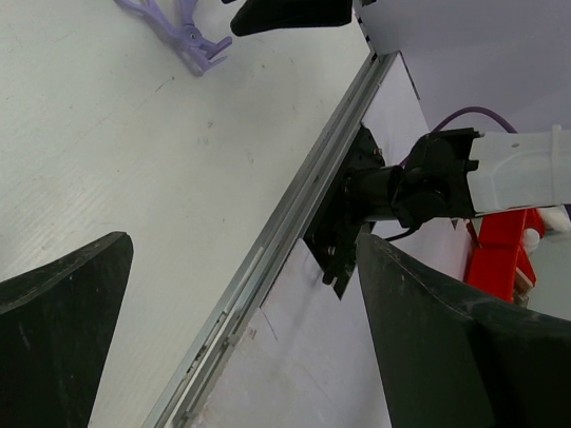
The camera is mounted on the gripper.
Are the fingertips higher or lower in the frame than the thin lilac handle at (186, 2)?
lower

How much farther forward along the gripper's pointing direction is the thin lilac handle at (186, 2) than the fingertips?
roughly 25.5 cm

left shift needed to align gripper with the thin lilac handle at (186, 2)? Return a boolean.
true

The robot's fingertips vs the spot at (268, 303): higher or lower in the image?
higher

